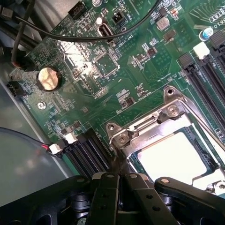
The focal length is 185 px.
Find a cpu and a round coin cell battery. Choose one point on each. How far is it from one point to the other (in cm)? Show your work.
Cpu: pixel (172, 157), depth ≈ 14.5 cm
Round coin cell battery: pixel (48, 79), depth ≈ 16.3 cm
Difference across the image ≈ 12.1 cm
Depth difference = 16.3 − 14.5 = 1.8 cm
Distance = √(difference across the image² + depth difference²) = √(12.1² + 1.8²) = 12.2 cm
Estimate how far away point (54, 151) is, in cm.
16.4
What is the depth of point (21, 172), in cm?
14.5
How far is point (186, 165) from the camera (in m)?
0.14
